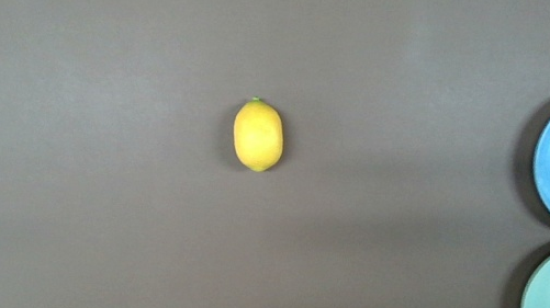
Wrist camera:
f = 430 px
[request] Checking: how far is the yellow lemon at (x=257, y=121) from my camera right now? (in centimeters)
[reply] ~51.9 cm
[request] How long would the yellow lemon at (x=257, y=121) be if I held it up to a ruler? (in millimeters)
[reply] ~94 mm
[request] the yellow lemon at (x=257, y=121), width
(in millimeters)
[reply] ~60 mm
